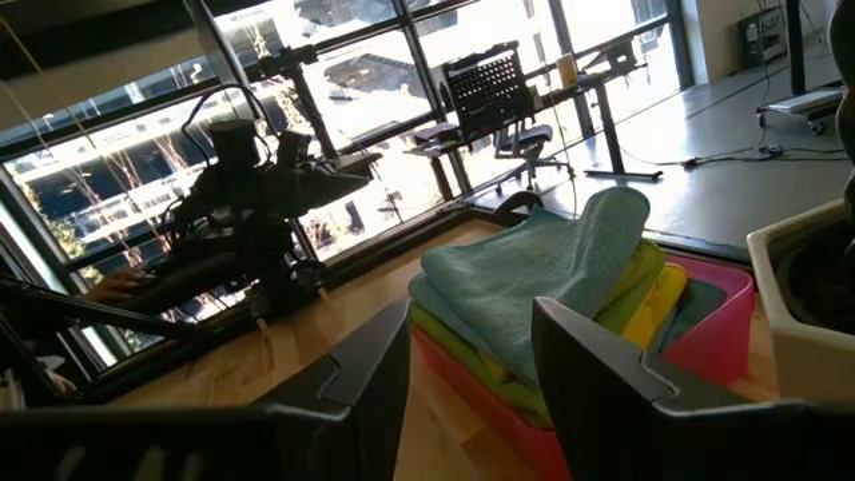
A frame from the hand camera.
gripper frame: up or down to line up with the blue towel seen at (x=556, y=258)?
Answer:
down
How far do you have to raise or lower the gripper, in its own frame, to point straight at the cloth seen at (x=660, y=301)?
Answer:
down by 95 millimeters
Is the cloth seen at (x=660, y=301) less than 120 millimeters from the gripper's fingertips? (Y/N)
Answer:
N
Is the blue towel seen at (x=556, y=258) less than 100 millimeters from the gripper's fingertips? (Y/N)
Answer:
N
